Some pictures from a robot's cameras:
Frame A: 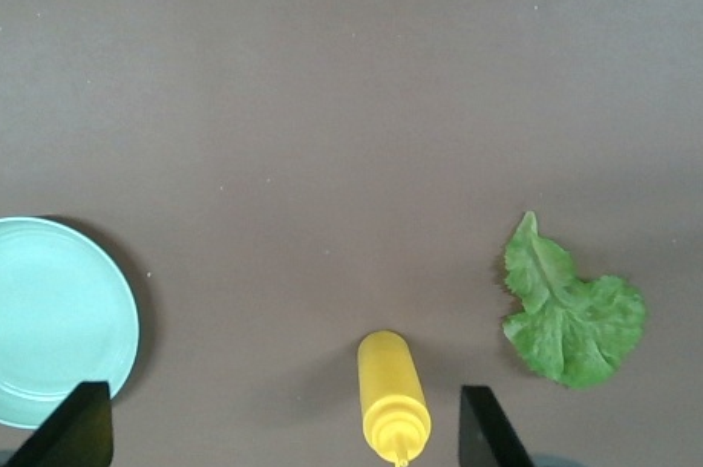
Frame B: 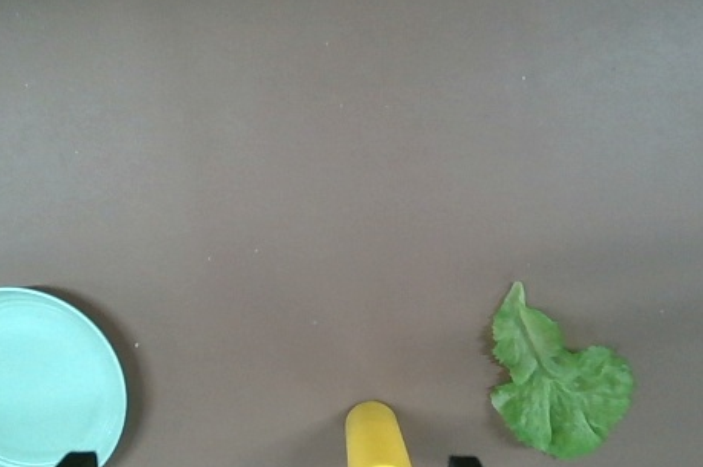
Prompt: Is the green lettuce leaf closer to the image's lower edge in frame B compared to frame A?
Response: yes

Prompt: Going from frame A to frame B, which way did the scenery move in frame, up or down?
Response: down

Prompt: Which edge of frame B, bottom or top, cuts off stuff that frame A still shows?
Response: bottom

